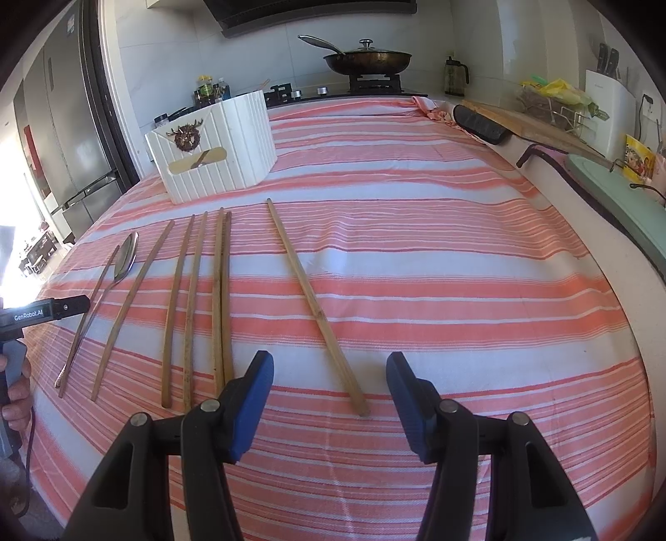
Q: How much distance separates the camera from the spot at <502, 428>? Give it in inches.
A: That's 2.4 inches.
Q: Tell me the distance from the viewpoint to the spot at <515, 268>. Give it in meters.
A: Its depth is about 0.156 meters.
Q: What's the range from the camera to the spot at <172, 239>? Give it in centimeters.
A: The camera is 25.2 centimeters from the spot at <172, 239>.
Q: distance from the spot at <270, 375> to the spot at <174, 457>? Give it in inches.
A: ~3.0 inches
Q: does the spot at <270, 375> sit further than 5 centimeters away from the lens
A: Yes.
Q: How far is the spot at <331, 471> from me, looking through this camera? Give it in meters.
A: The depth is 0.092 meters.
